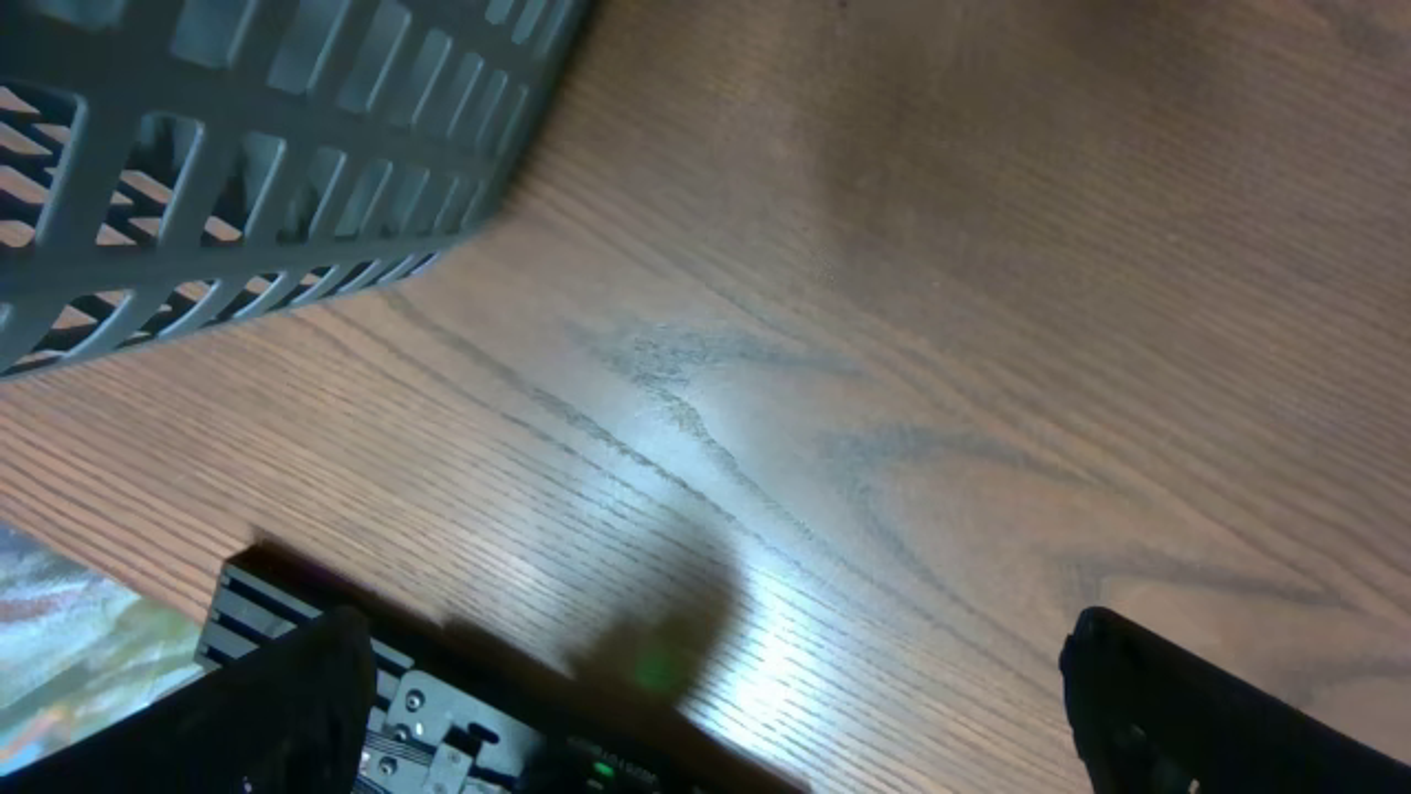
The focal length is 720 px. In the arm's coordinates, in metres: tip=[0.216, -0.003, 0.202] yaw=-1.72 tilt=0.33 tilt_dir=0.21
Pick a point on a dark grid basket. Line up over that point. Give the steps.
Dark grid basket: pixel (261, 146)
Going straight down, the gripper lands at: (766, 401)
Gap right in the picture ≈ -0.104 m
Gap up in the picture ≈ 0.077 m
Picture right, in the arm's axes = (cos(yaw), sin(yaw)) = (cos(-1.72), sin(-1.72)) = (-0.149, -0.989)
Picture up, in the arm's axes = (-sin(yaw), cos(yaw)) = (0.989, -0.149)
Move = gap right · picture right + gap up · picture up = -0.104 · (-0.149, -0.989) + 0.077 · (0.989, -0.149) = (0.092, 0.091) m
Target = tip + move = (0.216, -0.003) + (0.092, 0.091) = (0.308, 0.088) m
Length of the move = √(0.092² + 0.091²) = 0.129 m
Lined up before moving (within 0.02 m)? 0.129 ≥ 0.02, so no
